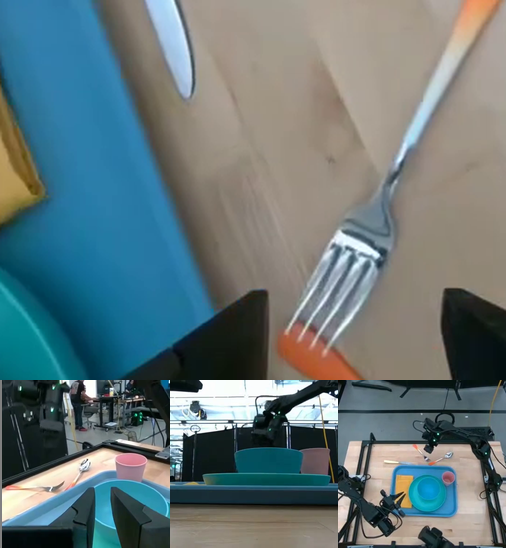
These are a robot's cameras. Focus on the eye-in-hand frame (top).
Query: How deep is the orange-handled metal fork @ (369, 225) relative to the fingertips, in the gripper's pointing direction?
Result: 9.6 cm
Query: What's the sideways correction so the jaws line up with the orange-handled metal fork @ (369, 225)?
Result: 1.5 cm right
